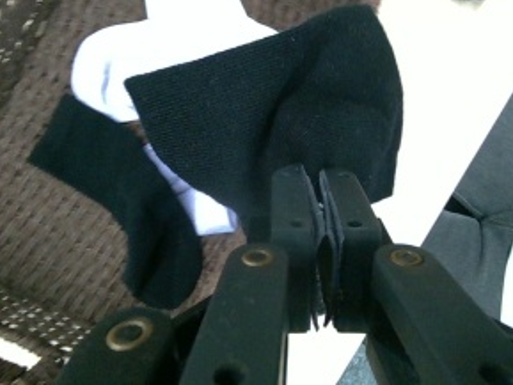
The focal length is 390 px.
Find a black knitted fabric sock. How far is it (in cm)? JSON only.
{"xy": [89, 151], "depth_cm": 34.1}
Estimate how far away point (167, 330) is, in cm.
5.7
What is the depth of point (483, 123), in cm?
36.7
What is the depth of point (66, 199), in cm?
35.1
